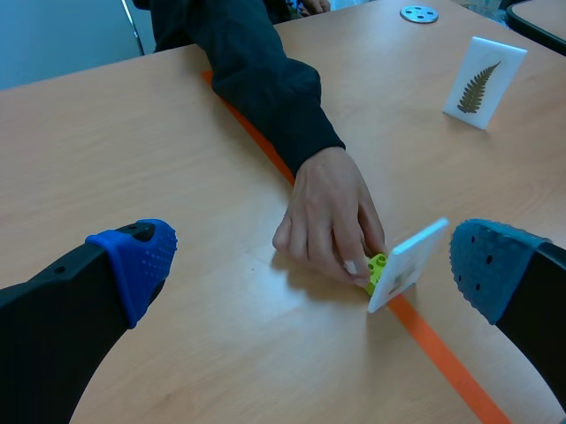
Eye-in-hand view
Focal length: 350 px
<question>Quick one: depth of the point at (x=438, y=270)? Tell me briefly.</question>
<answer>The distance between the lens and the point at (x=438, y=270) is 34.3 cm.</answer>
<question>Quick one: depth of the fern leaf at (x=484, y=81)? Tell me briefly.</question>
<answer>The distance between the lens and the fern leaf at (x=484, y=81) is 44.8 cm.</answer>
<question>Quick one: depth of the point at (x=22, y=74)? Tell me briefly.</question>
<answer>The distance between the lens and the point at (x=22, y=74) is 86.7 cm.</answer>
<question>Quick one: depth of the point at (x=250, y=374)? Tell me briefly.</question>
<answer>The distance between the lens and the point at (x=250, y=374) is 28.3 cm.</answer>
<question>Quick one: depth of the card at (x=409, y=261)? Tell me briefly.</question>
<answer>The distance between the lens and the card at (x=409, y=261) is 27.7 cm.</answer>
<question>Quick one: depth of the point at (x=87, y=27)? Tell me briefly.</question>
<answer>The distance between the lens and the point at (x=87, y=27) is 89.0 cm.</answer>
